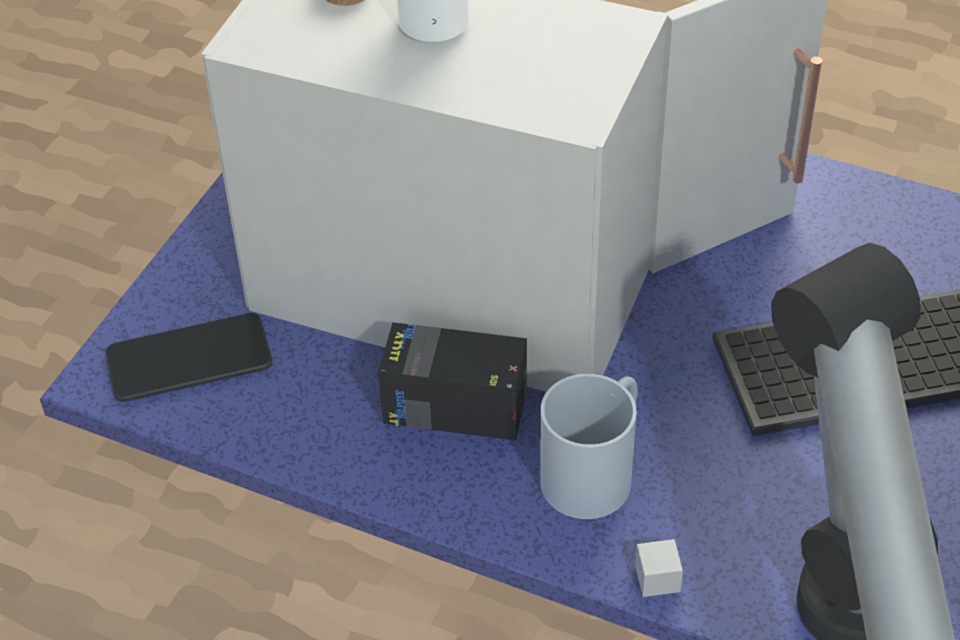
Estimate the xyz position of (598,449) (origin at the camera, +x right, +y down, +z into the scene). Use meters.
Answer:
(0.105, 0.115, 1.511)

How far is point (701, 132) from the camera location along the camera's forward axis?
1.68 meters

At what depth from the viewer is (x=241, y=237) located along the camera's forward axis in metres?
1.69

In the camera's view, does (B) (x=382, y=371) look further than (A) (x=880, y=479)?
Yes

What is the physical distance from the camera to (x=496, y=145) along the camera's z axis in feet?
4.84

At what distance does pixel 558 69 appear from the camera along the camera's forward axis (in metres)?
1.51

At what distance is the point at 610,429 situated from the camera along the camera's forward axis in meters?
1.61

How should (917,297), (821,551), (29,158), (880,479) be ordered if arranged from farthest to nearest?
(29,158) > (821,551) > (917,297) > (880,479)

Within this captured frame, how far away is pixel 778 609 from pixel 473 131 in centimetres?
50.2

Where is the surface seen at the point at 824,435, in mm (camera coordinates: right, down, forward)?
(278, 93, 1374)

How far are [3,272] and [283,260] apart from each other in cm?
143.8

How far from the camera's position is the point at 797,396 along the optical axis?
5.454 feet

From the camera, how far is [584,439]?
64.25 inches

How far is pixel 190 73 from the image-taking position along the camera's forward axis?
334.4 cm

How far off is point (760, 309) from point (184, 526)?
1.17 metres

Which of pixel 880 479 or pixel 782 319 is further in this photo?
pixel 782 319

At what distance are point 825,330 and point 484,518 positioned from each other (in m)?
0.44
